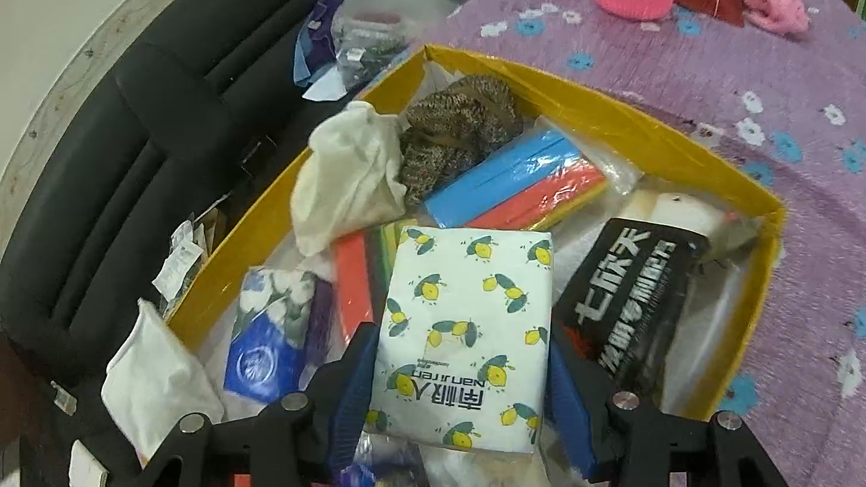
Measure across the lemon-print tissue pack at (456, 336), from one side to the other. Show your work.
Real span ≈ 5.2 cm
Edge pixels: (379, 327), (549, 347)
Apparent span = √((549 - 379)² + (347 - 327)²) = 171 px
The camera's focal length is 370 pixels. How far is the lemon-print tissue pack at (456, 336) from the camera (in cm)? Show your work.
Distance = focal length · real span / apparent span = 370 · 5.2 / 171 = 11.3 cm
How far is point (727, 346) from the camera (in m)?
0.111
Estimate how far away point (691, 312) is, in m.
0.146
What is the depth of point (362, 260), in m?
0.180
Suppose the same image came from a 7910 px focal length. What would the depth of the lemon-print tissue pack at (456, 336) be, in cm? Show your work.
Distance = focal length · real span / apparent span = 7910 · 5.2 / 171 = 240.5 cm
